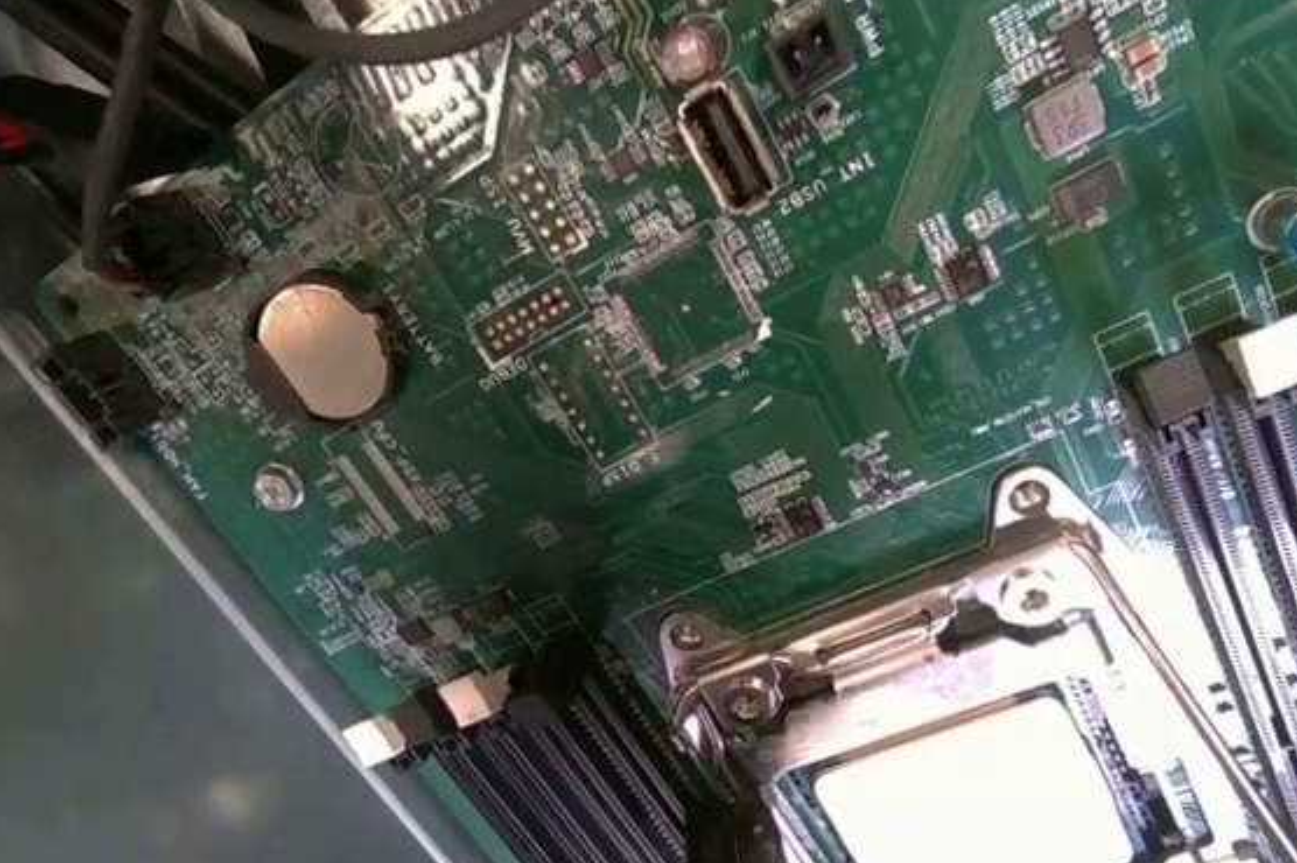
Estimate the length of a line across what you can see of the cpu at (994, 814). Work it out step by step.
Real size ≈ 4.2 cm
Edges: (856, 862), (1101, 779)
Size in the image = √((1101 − 856)² + (862 − 779)²) = 259 px
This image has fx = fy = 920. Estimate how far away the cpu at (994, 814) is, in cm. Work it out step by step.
Depth = focal length × real size / size in the image = 920 × 4.2 / 259 = 14.9 cm
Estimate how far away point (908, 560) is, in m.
0.138
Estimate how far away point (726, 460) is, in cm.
13.5
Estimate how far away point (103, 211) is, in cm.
10.1
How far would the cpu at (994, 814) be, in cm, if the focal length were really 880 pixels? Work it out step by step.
Depth = focal length × real size / size in the image = 880 × 4.2 / 259 = 14.3 cm
